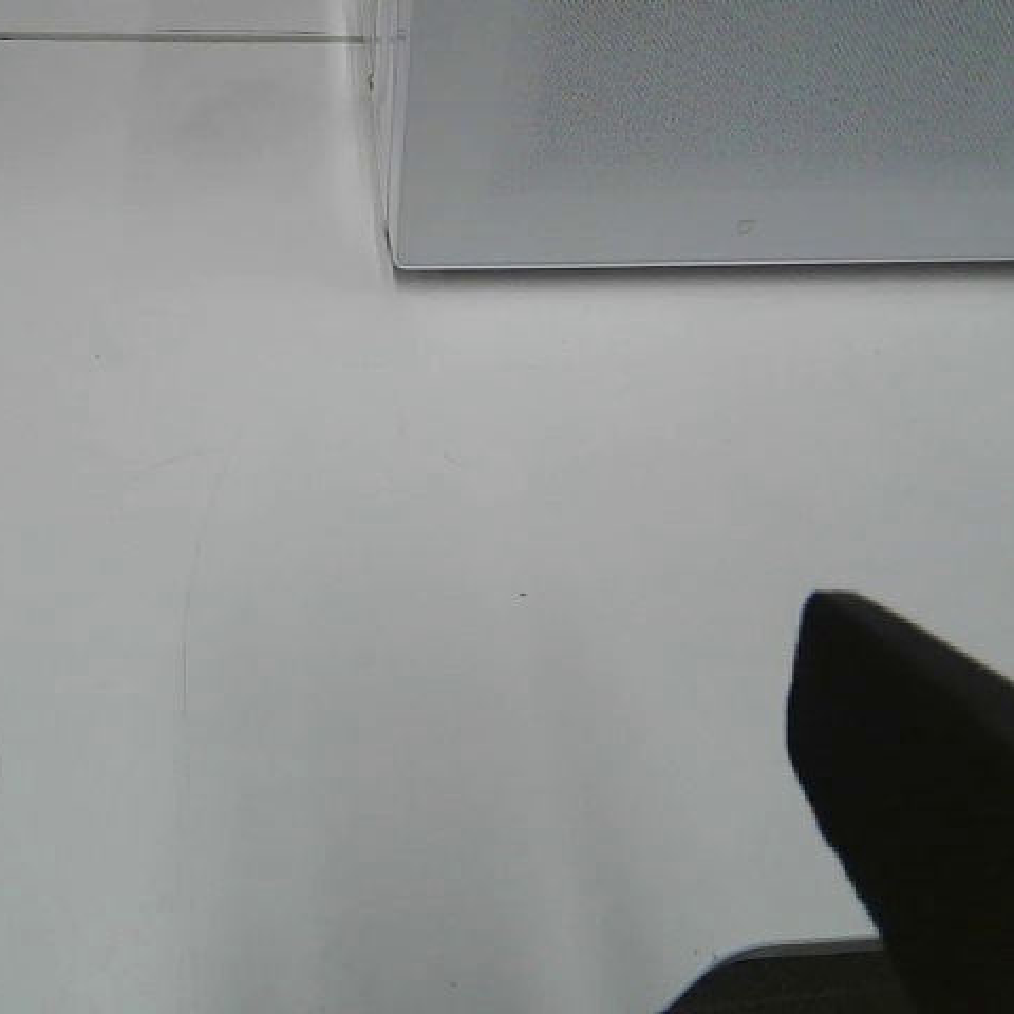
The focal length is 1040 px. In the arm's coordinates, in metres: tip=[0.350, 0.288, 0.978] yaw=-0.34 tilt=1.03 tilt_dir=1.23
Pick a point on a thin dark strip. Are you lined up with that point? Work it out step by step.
Thin dark strip: pixel (774, 985)
Where the gripper would land if lowered straight down: below the picture
Gap right in the picture ~ 0.123 m
Gap up in the picture ~ 0.021 m
Picture right, in the arm's axes = (cos(yaw), sin(yaw)) = (cos(-0.34), sin(-0.34)) = (0.943, -0.333)
Picture up, in the arm's axes = (-sin(yaw), cos(yaw)) = (0.333, 0.943)
Move = gap right * picture right + gap up * picture up = 0.123 * (0.943, -0.333) + 0.021 * (0.333, 0.943) = (0.123, -0.021) m
Target = tip + move = (0.350, 0.288) + (0.123, -0.021) = (0.473, 0.267) m
Distance to move = sqrt(0.123**2 + (-0.021)**2) = 0.125 m
Lined up (within 0.02 m)? 0.125 >= 0.02, so no
